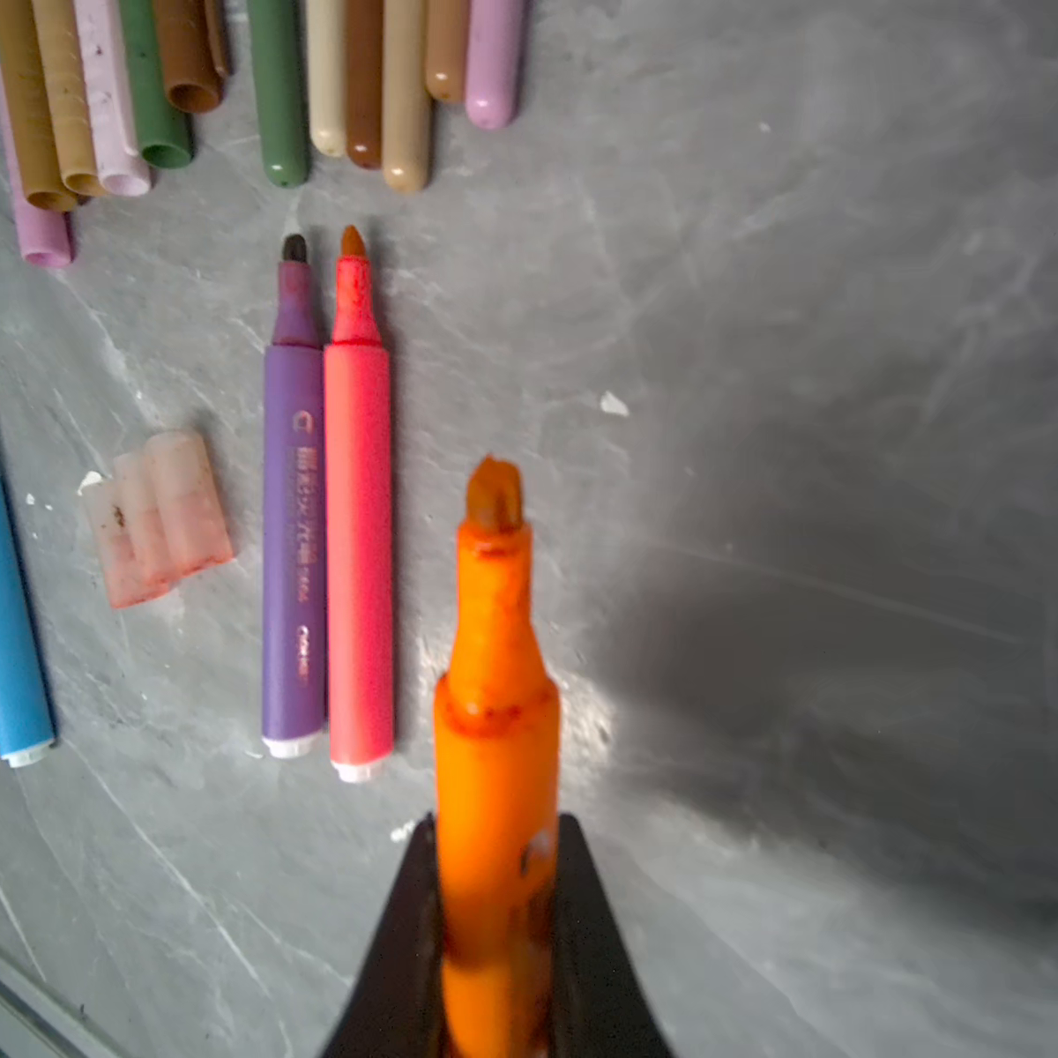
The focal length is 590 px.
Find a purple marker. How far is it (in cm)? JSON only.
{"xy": [294, 563], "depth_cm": 14.7}
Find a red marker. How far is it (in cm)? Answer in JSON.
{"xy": [359, 361], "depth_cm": 13.5}
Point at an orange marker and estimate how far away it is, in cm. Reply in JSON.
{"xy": [494, 703], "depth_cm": 6.1}
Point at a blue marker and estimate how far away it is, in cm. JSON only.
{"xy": [18, 703], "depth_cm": 20.8}
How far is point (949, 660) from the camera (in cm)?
10.3
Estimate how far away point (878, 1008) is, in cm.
11.2
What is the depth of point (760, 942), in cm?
12.0
